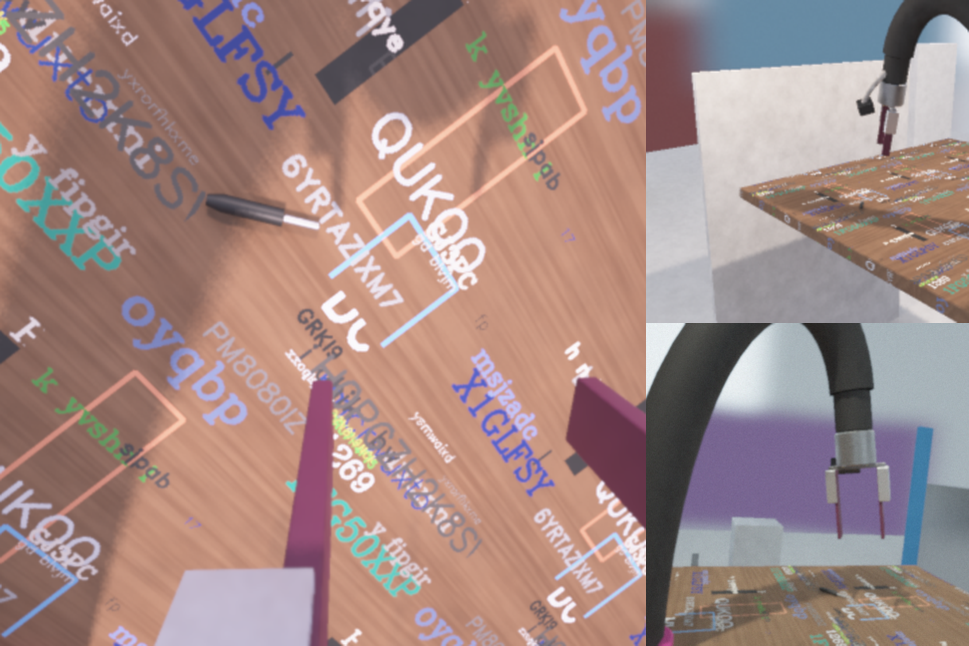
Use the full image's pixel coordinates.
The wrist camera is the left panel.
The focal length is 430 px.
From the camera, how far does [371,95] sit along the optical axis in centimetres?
20.6

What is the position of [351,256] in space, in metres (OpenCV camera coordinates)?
(0.015, -0.034, 0.221)

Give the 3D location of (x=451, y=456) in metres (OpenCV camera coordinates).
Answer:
(0.078, 0.082, 0.253)

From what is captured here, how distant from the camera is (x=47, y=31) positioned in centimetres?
18.7

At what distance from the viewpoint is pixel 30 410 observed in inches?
8.60

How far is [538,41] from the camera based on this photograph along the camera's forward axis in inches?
8.24

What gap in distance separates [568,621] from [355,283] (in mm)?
297

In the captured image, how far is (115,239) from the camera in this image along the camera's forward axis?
207mm

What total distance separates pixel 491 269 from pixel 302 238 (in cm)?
10.5

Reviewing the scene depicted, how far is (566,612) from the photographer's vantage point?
29.2cm

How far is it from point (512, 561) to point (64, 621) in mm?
277

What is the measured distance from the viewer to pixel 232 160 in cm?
20.5

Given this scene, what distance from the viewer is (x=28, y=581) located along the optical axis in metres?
0.238

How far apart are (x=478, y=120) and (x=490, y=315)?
0.101m

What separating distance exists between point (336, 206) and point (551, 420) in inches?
7.30

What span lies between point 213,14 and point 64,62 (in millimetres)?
66

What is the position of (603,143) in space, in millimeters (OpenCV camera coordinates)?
(151, -97, 224)

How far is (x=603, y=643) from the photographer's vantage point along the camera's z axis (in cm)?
30.4
